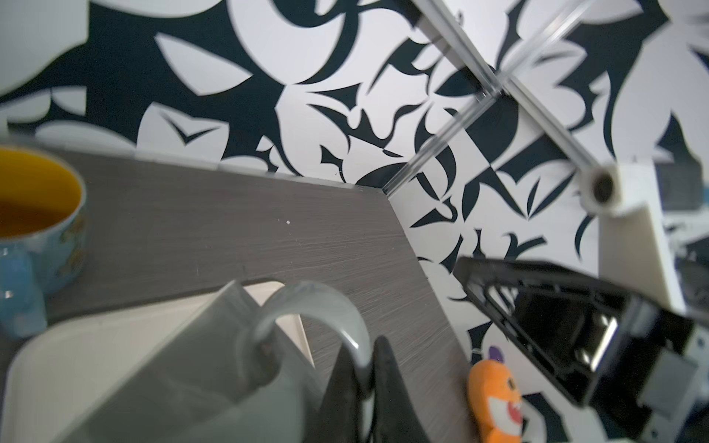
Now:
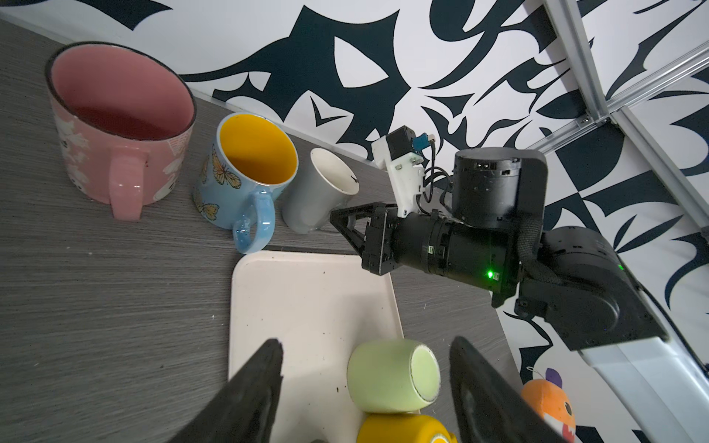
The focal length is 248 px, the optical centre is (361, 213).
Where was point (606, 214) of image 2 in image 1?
[516, 181]
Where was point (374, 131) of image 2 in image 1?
[264, 138]
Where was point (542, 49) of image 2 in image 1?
[413, 26]
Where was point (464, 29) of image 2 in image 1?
[318, 12]
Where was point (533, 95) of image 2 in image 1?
[424, 77]
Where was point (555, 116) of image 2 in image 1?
[454, 94]
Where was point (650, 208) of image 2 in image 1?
[550, 168]
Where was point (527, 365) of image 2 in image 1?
[474, 346]
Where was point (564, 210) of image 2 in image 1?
[482, 184]
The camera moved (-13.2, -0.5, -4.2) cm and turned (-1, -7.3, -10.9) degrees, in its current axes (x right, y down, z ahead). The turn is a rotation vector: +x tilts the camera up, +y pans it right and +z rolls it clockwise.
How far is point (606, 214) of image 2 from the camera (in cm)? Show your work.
Match in image 1: (516, 181)
Lens distortion: small
Without the rotation = (516, 181) rotated by (1, 7.3, 10.9) degrees = (568, 209)
Parallax in x = 568 - 606 = -38 px
Pixels from centre = 568 - 361 = 207 px
Depth = (focal length * move right - pixels from centre * move ahead) / parallax = (248 * (-13.2) - 207 * (-4.2)) / (-38) = (-3273.6 - (-869.4)) / (-38) = -2404.2 / (-38) = 63.3 cm
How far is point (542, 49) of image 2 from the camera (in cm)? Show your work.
Match in image 1: (413, 26)
Lens distortion: small, but non-square pixels can throw off triangulation
Depth by eye ≈ 47.2 cm
